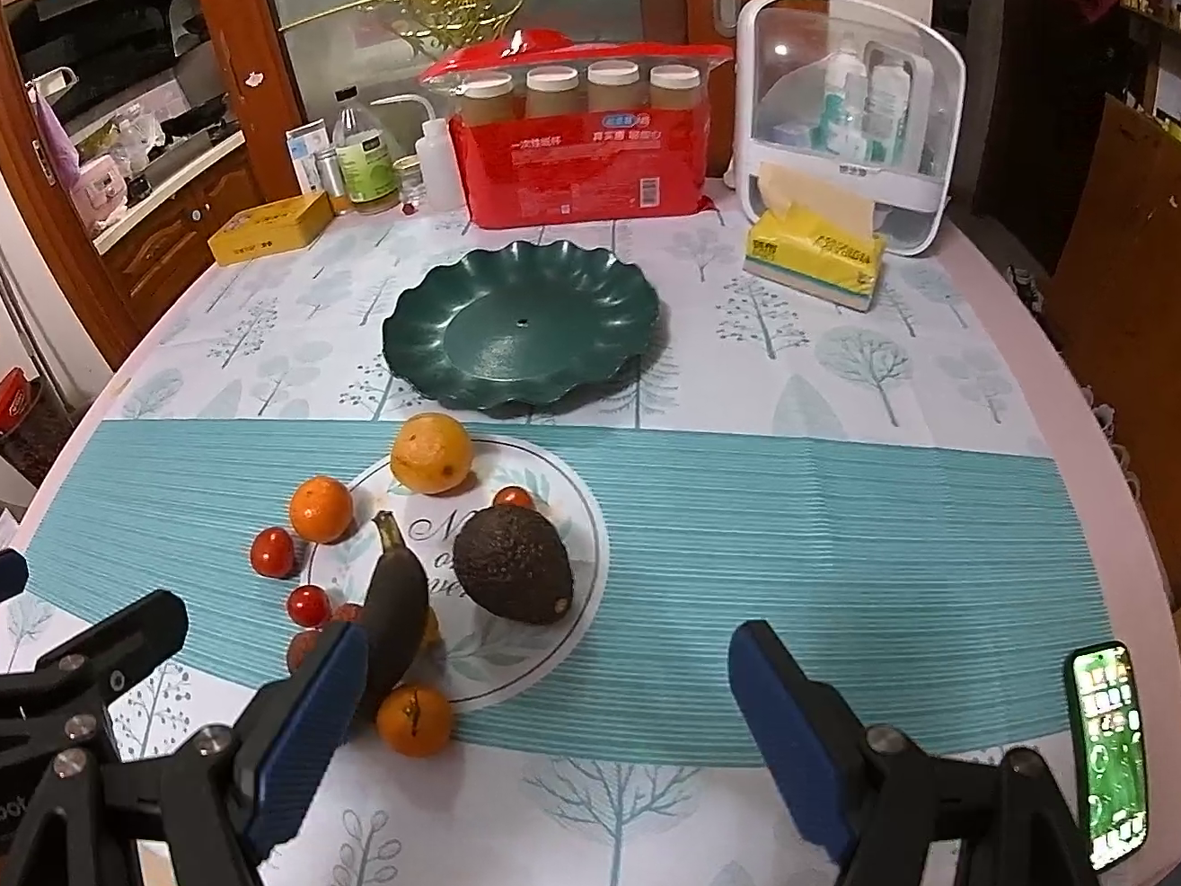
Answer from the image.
The true width of the avocado at pixel 512,566 is 0.062 meters.
Depth-wise, of the avocado at pixel 512,566 and the tomato at pixel 273,550, the nearer is the avocado.
The camera sees the yellow tissue pack at pixel 802,250 at a depth of 0.455 meters.
